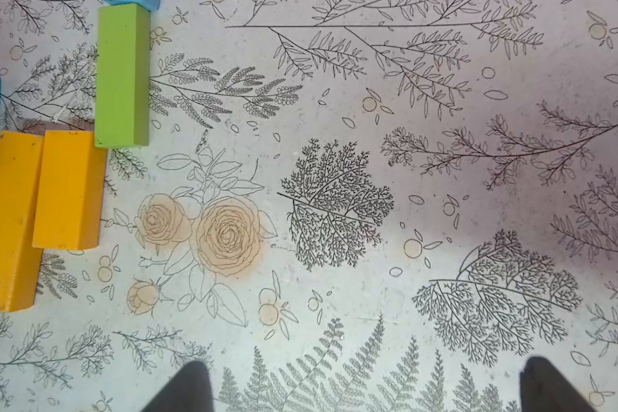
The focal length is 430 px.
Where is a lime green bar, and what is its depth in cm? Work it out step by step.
Location: (121, 106)
Edge pixels: (120, 147), (125, 4)
Span in pixels = √((125 - 120)² + (147 - 4)²) = 143 px
True span ≈ 7.5 cm
Distance = focal length · true span / span in pixels = 430 · 7.5 / 143 = 22.6 cm
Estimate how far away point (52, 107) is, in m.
0.259
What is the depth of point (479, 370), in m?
0.205
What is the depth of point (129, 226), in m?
0.242
